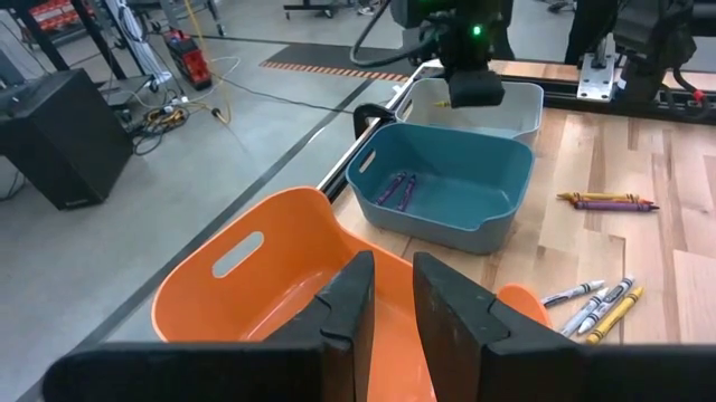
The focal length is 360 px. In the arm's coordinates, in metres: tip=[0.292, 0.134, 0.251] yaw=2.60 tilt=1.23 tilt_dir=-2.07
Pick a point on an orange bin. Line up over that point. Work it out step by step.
Orange bin: pixel (257, 279)
Going straight down, the gripper lands: below the picture
Offset right in the picture ≈ -0.147 m
Offset up in the picture ≈ 0.168 m
Picture right, in the arm's axes = (cos(yaw), sin(yaw)) = (cos(2.60), sin(2.60)) = (-0.857, 0.516)
Picture up, in the arm's axes = (-sin(yaw), cos(yaw)) = (-0.516, -0.857)
Move = offset right · picture right + offset up · picture up = -0.147 · (-0.857, 0.516) + 0.168 · (-0.516, -0.857) = (0.039, -0.220) m
Goal = tip + move = (0.292, 0.134) + (0.039, -0.220) = (0.331, -0.086) m
Distance to move = √(0.039² + (-0.220)²) = 0.223 m
Lined up already (within 0.02 m)? 0.223 ≥ 0.02, so no
